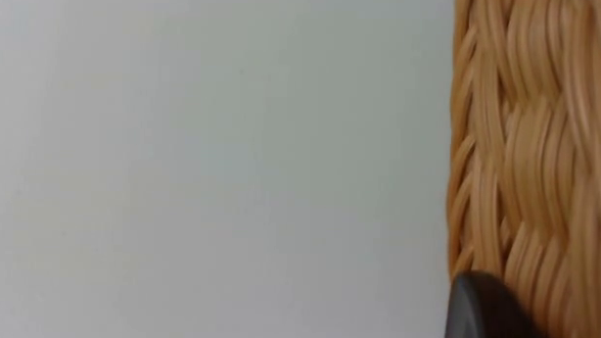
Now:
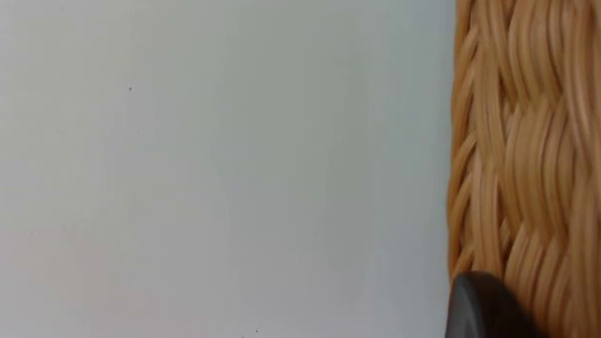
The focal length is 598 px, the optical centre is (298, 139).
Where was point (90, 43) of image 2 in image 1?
[199, 26]
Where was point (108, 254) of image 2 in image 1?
[204, 235]
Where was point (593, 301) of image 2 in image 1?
on the gripper
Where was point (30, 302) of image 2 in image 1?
[130, 277]
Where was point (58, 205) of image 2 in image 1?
[161, 184]
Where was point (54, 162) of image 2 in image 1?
[159, 141]
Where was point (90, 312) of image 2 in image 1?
[185, 291]
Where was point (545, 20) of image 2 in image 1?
moved
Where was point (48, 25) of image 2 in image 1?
[161, 7]
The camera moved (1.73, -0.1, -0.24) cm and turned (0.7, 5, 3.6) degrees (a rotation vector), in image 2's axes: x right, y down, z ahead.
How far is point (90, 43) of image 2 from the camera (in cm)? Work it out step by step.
In image 1: (199, 26)
Lens distortion: small
Without the rotation = (199, 26) rotated by (-0.7, -5, -3.6) degrees = (138, 40)
Disparity in x = 138 - 90 = 48 px
Pixels from centre = 138 - 298 = -160 px
Depth = (focal length * move right - pixels from centre * move ahead) / disparity = (598 * 1.73 - (-160) * (-0.24)) / 48 = (1034.54 - 38.4) / 48 = 996.14 / 48 = 20.8 cm
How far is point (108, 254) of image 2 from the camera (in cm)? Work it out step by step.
In image 1: (204, 235)
Lens distortion: small
Without the rotation = (204, 235) rotated by (-0.7, -5, -3.6) degrees = (156, 252)
Disparity in x = 156 - 108 = 48 px
Pixels from centre = 156 - 298 = -142 px
Depth = (focal length * move right - pixels from centre * move ahead) / disparity = (598 * 1.73 - (-142) * (-0.24)) / 48 = (1034.54 - 34.08) / 48 = 1000.46 / 48 = 20.8 cm
